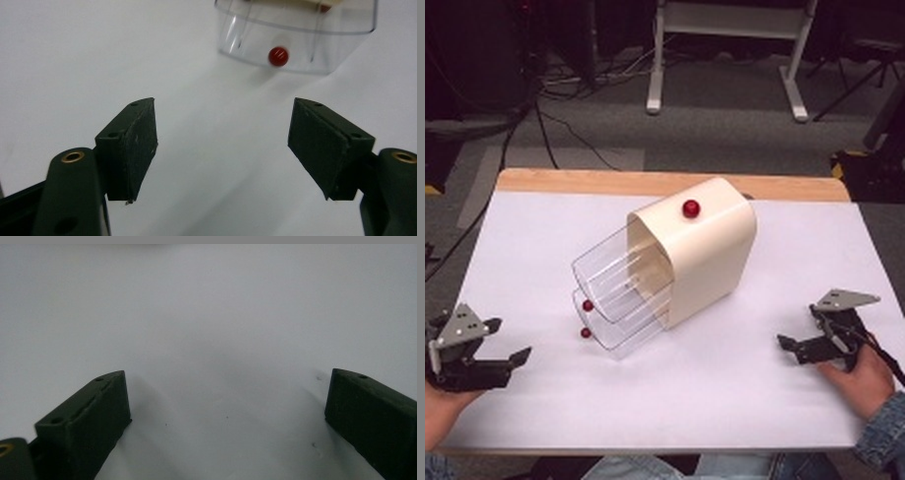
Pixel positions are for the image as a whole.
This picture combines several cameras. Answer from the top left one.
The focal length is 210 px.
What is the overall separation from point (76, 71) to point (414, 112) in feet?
1.065

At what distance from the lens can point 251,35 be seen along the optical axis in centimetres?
24.3

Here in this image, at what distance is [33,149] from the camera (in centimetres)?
17.6

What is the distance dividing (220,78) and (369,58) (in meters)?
0.159

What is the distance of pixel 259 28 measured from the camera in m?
0.247

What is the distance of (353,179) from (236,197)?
0.094 m

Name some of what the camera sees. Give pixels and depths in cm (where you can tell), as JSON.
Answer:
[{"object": "clear drawer", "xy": [295, 33]}, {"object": "small red knob", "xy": [278, 55], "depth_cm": 17.9}]

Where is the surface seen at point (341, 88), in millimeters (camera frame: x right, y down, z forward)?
(128, -29, 204)

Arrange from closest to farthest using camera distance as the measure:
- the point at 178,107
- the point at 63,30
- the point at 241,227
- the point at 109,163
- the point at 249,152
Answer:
1. the point at 109,163
2. the point at 241,227
3. the point at 249,152
4. the point at 178,107
5. the point at 63,30

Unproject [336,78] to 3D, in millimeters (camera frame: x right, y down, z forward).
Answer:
(127, -40, 210)

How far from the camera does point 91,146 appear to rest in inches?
6.96

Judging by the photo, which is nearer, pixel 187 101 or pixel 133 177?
pixel 133 177

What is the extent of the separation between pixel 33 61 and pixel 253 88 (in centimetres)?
23.3

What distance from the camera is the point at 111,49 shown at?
23.4 centimetres

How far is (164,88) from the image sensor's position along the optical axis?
20.7 cm

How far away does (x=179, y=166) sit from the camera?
16.7cm

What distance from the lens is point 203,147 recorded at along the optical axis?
0.574ft

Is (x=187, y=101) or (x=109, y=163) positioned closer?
(x=109, y=163)
